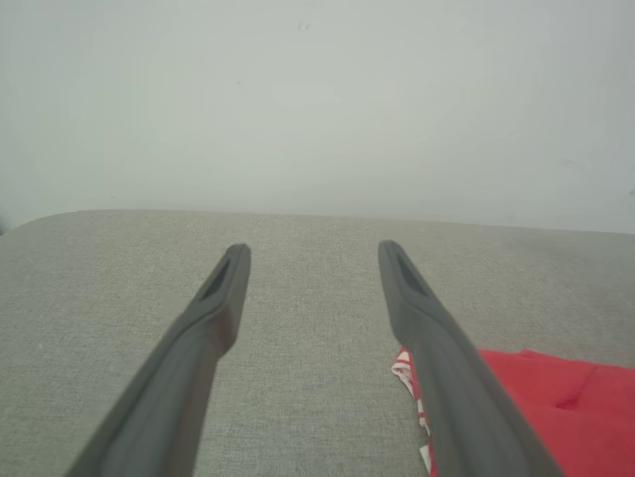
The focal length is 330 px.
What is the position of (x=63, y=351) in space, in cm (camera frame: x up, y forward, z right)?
(-9.1, 26.3, -20.4)

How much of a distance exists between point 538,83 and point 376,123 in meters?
0.304

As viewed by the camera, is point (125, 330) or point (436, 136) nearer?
point (125, 330)

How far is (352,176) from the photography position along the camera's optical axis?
0.647 metres

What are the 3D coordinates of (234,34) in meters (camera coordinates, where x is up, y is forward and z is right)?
(0.333, 0.519, -0.136)

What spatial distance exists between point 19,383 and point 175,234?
0.222 m

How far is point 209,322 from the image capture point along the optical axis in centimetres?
7.6

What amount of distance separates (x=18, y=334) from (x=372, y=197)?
566mm

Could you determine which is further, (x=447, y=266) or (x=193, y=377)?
(x=447, y=266)

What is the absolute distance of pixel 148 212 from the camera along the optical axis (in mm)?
487

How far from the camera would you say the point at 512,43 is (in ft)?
1.715

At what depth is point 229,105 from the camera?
22.66 inches

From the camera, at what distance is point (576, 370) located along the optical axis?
0.228 m

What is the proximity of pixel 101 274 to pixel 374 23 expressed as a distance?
531 millimetres

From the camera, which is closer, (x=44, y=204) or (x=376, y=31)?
(x=376, y=31)

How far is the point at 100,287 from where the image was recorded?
0.328 m

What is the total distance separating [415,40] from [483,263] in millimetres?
387

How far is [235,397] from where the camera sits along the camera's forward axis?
0.780 ft

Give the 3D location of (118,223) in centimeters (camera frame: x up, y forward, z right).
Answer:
(2.1, 45.2, -27.4)

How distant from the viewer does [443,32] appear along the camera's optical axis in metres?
0.515

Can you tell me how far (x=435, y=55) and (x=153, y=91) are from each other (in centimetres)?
49.5

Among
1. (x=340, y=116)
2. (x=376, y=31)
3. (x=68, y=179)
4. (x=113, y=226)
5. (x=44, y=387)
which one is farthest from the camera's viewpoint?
(x=68, y=179)

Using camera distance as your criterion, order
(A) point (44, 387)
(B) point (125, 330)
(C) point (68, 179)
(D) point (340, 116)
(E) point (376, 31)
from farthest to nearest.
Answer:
(C) point (68, 179)
(D) point (340, 116)
(E) point (376, 31)
(B) point (125, 330)
(A) point (44, 387)
